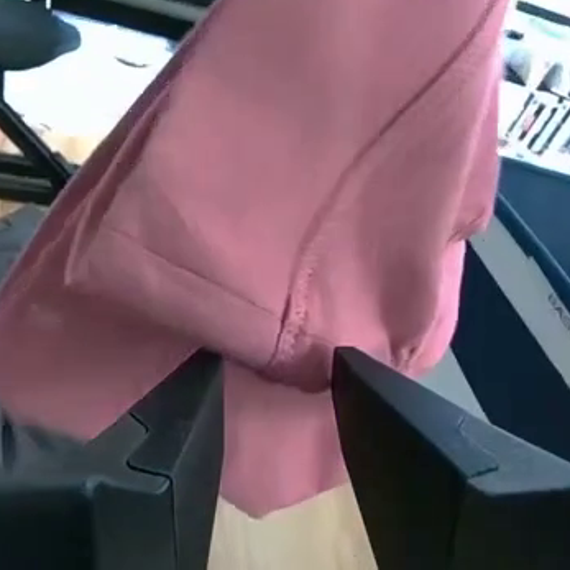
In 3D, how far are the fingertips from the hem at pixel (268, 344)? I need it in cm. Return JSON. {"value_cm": 0.8}
